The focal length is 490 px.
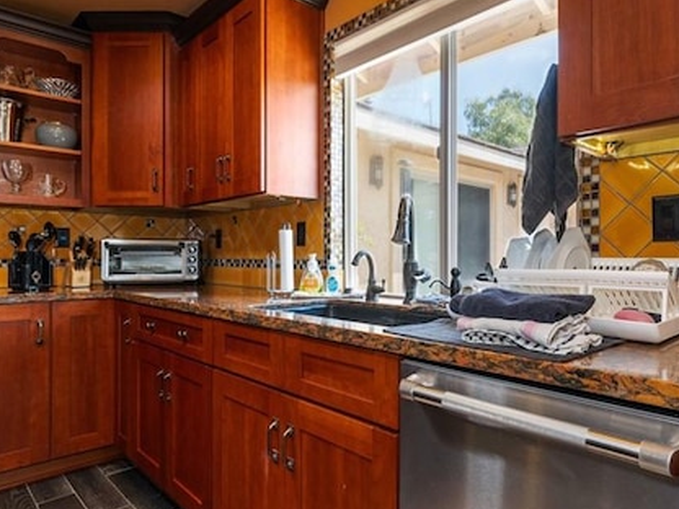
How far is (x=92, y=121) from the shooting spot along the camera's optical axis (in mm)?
2858

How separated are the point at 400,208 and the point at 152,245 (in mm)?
1710

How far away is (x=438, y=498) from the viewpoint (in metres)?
1.01

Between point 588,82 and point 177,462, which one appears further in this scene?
point 177,462

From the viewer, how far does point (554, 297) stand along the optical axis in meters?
0.97

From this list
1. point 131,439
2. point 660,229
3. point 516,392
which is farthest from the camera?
point 131,439

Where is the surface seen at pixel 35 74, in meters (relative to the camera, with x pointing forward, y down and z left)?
(2.93, -1.03, 1.71)

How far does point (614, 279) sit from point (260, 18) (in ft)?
6.06

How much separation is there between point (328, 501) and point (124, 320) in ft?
5.36

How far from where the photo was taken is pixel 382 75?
2.29m

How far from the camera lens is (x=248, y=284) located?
9.45 feet

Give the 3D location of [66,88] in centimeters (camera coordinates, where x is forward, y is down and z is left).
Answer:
(289, -94, 152)

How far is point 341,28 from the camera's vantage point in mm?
2254

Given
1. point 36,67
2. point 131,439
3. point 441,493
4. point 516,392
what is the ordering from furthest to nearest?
point 36,67
point 131,439
point 441,493
point 516,392

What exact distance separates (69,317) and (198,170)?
94 centimetres

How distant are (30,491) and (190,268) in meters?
1.29

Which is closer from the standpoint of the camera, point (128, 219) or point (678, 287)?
point (678, 287)

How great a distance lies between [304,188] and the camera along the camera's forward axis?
2.33 m

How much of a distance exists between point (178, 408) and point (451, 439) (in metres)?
1.35

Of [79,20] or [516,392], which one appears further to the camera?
[79,20]

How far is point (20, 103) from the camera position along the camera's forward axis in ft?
9.34

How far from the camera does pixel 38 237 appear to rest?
289 cm

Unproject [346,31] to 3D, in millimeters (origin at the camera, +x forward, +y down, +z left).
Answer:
(2223, -1023, -41)
